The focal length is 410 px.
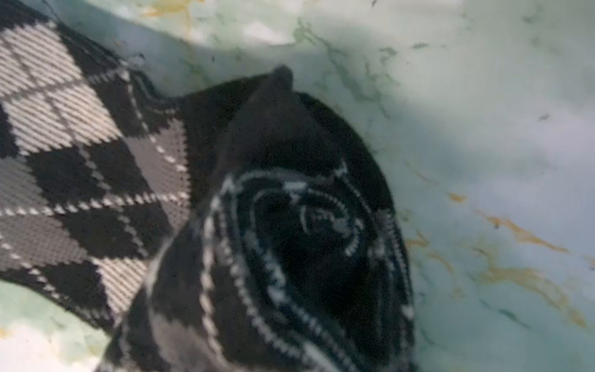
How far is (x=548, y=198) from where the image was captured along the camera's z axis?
0.316ft

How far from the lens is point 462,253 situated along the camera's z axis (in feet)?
0.335

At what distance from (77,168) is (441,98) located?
9.7cm

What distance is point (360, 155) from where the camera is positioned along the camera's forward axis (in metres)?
0.102

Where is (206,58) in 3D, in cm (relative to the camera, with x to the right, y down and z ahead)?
(-2.5, -3.3, 10.9)

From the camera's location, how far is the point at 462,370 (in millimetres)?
106

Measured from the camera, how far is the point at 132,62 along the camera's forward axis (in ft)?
0.375

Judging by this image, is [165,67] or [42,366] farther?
[42,366]

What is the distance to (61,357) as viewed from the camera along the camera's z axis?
5.33 inches

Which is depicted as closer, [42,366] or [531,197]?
[531,197]

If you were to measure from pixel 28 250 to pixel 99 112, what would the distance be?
4.4cm

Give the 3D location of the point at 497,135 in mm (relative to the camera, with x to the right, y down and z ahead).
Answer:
(47, -11, 97)

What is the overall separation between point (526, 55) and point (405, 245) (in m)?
0.050

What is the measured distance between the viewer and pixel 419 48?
0.097 m

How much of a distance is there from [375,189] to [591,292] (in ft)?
0.178

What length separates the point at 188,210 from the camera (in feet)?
0.327

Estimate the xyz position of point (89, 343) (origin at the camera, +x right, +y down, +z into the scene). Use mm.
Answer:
(-68, 48, 132)

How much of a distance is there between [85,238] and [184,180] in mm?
38

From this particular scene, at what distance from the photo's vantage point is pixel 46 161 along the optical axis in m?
0.110

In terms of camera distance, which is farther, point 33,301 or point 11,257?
point 33,301
